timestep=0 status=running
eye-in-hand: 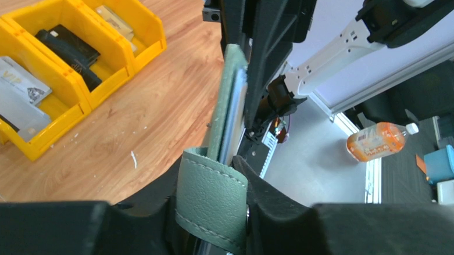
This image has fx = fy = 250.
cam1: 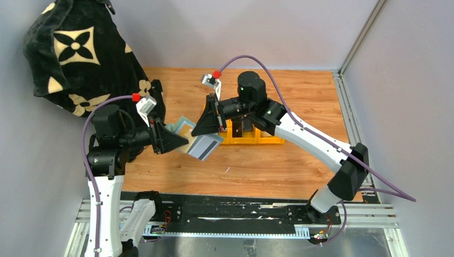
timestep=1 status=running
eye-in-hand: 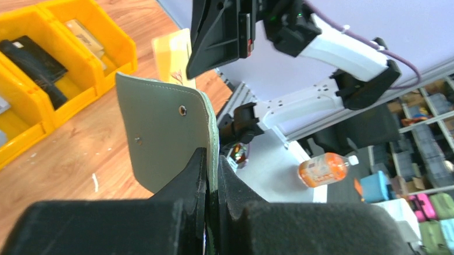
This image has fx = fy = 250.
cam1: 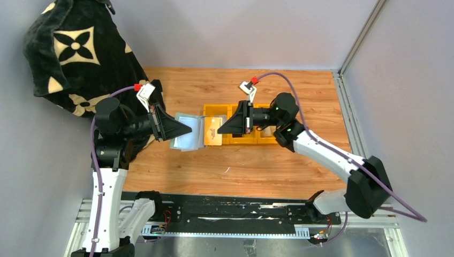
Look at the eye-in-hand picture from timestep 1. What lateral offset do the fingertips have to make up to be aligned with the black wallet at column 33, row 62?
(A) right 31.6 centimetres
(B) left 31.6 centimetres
B
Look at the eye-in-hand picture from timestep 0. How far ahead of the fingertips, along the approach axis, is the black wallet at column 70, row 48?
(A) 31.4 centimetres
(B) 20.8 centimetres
A
